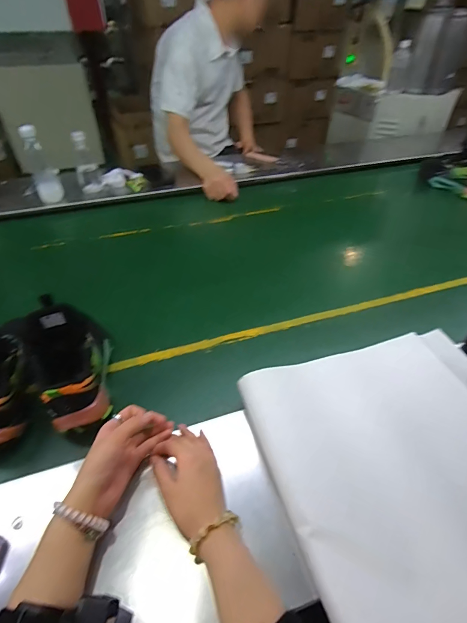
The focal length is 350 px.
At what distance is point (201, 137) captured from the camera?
4.112 feet

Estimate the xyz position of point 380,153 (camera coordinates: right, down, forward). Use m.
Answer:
(0.647, -0.692, 1.520)

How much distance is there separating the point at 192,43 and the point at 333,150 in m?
0.804

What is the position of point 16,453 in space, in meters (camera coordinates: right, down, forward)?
(-0.318, 0.208, 0.507)

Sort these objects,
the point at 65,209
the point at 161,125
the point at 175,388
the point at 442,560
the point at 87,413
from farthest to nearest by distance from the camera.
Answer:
the point at 161,125, the point at 65,209, the point at 175,388, the point at 87,413, the point at 442,560

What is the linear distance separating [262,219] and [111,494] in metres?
0.850

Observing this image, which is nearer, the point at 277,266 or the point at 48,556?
the point at 48,556

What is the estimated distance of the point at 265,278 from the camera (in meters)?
1.106

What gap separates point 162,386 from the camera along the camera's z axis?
0.617 meters

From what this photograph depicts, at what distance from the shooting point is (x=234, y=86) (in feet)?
4.465

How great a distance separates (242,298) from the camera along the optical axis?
42.93 inches

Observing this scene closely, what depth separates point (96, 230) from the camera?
900mm

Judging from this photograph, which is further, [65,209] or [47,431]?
[65,209]

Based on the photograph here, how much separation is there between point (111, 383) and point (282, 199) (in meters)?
0.771

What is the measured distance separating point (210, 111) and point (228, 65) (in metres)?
0.178

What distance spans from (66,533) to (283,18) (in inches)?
113.76

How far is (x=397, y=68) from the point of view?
4.523 ft

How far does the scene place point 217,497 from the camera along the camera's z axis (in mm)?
397

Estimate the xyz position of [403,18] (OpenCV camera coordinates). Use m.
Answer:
(0.685, -1.181, 1.393)

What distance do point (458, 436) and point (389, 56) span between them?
60.15 inches

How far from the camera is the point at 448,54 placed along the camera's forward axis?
4.418ft

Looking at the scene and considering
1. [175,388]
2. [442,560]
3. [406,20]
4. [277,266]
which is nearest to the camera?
[442,560]
